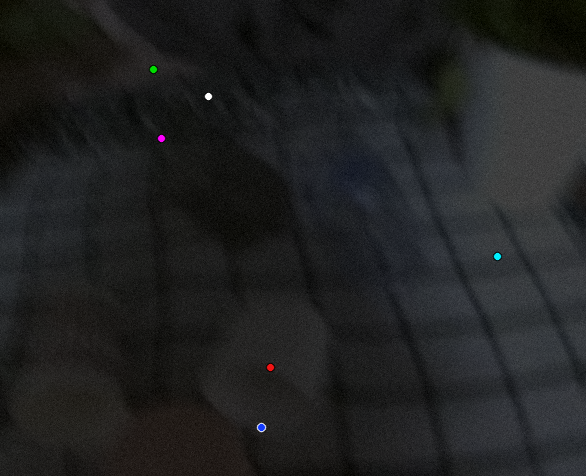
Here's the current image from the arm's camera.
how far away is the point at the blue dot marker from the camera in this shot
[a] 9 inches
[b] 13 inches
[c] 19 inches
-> b
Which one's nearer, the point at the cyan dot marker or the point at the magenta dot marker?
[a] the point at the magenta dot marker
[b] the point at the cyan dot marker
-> b
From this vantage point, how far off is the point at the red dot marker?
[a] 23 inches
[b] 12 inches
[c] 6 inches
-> b
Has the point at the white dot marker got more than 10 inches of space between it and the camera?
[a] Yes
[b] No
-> a
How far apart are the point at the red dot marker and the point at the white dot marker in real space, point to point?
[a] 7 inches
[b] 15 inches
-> b
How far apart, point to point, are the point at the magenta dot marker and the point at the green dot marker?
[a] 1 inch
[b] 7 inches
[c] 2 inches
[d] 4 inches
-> d
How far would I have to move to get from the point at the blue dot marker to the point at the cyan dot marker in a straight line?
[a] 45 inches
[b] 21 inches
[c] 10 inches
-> c
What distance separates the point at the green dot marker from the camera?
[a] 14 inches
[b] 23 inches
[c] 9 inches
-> b
